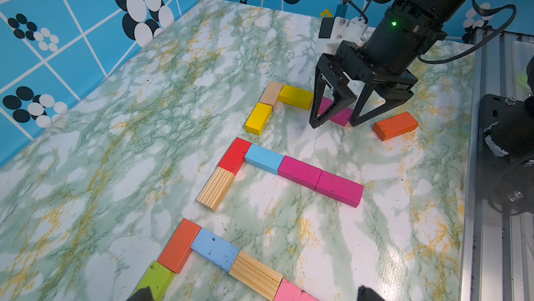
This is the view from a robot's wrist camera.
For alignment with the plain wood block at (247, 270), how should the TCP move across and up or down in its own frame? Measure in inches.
0.1 in left, 4.8 in down
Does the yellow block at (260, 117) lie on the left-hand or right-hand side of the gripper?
Right
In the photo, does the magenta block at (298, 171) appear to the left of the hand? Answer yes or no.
No
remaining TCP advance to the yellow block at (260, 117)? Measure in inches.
12.7 in
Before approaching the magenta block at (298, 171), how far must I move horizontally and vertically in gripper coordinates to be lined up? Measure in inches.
2.8 in right, 1.8 in down
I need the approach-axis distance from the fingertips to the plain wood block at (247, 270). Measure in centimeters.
12.2 cm
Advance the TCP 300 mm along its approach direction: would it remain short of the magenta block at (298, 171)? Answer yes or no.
No
